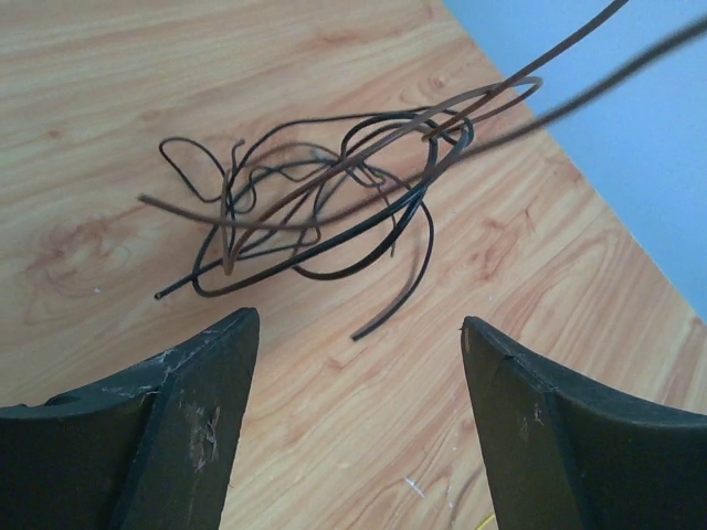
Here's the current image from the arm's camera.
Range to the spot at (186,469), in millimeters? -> 91 millimeters or so.
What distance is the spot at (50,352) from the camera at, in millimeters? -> Approximately 165 millimeters.
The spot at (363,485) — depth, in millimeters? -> The camera is 198 millimeters from the spot at (363,485).
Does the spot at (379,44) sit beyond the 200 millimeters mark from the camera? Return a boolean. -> True
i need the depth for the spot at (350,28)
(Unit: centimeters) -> I'd say 31.9 centimeters.
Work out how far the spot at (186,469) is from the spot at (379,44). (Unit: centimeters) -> approx 32.2 centimeters
